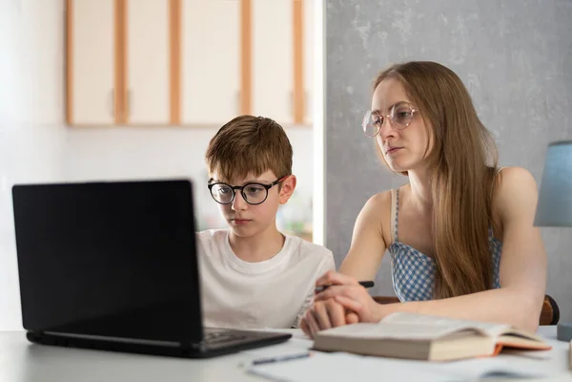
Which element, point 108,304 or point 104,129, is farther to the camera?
point 104,129

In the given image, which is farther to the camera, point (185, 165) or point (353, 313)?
point (185, 165)

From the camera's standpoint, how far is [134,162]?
15.9 ft

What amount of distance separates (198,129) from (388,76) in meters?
3.19

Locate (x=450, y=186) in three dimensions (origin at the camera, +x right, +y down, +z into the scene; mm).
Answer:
(392, -10, 1643)

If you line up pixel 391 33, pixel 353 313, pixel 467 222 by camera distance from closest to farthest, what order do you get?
pixel 353 313, pixel 467 222, pixel 391 33

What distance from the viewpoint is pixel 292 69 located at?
15.0 ft

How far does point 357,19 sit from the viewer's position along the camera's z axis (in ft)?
9.13

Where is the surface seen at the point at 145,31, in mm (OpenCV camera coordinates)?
(-927, -1047, 4539)

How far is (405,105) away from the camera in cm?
165

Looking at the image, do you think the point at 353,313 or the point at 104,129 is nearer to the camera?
the point at 353,313

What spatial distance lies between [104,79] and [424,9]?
8.10 feet

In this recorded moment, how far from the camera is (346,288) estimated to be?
3.92 ft

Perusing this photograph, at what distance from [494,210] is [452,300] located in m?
0.44

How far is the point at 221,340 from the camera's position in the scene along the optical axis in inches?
41.3

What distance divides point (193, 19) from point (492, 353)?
396cm

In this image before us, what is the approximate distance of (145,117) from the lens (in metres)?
4.55

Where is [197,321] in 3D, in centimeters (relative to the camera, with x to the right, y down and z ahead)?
(-12, 17, 91)

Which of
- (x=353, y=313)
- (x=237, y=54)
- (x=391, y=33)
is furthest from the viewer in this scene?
(x=237, y=54)

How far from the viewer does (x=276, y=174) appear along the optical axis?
5.69 feet

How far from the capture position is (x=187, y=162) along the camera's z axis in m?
4.86

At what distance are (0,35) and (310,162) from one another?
93.0 inches

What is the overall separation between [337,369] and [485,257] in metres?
0.87
